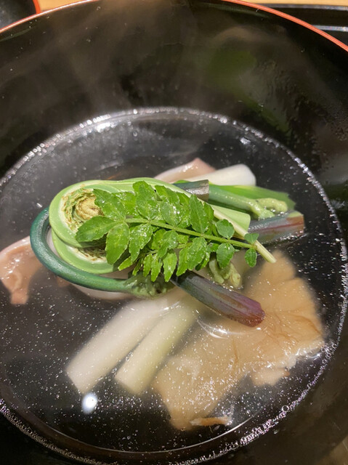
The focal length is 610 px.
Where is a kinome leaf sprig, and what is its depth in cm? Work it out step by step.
Position in the image: (161, 232)
Endpoints: (83, 223), (256, 246)
Size in pixels = sqrt((256 - 83)^2 + (246 - 223)^2) = 175 px
Real size ≈ 5.2 cm
Distance from the camera = focal length * real size / size in pixels = 610 * 5.2 / 175 = 18.1 cm
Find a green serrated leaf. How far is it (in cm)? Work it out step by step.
Position in the image: (116, 242)
Endpoints: (110, 263), (123, 223)
Size in pixels = sqrt((123 - 110)^2 + (263 - 223)^2) = 42 px
Real size ≈ 1.2 cm
Distance from the camera = focal length * real size / size in pixels = 610 * 1.2 / 42 = 17.4 cm
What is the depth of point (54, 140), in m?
0.255
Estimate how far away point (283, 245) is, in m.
0.219
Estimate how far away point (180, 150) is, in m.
0.252
